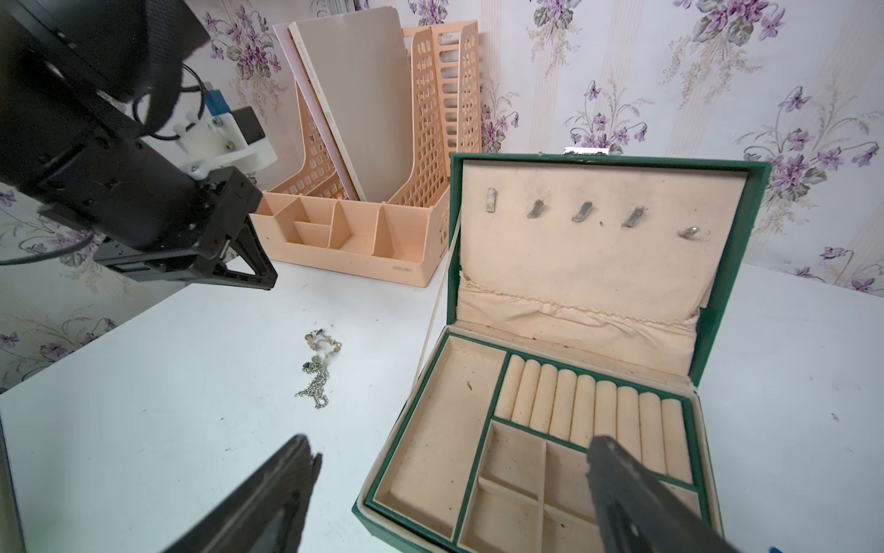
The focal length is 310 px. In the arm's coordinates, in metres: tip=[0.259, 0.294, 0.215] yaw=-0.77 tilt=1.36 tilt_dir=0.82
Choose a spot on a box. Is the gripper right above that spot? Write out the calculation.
Box: at (590, 298)
Spot straight below the gripper: below the image
Gap right in the image ≈ 0.124 m
Gap up in the image ≈ 0.173 m
Image right, in the arm's axes = (cos(yaw), sin(yaw)) = (cos(-0.77), sin(-0.77)) = (0.718, -0.696)
Image up, in the arm's axes = (-sin(yaw), cos(yaw)) = (0.696, 0.718)
Move = gap right · image right + gap up · image up = 0.124 · (0.718, -0.696) + 0.173 · (0.696, 0.718) = (0.209, 0.038) m
Target = tip + move = (0.259, 0.294) + (0.209, 0.038) = (0.468, 0.332) m
Length of the move = √(0.209² + 0.038²) = 0.212 m
Lined up (within 0.02 m)? 0.212 ≥ 0.02, so no
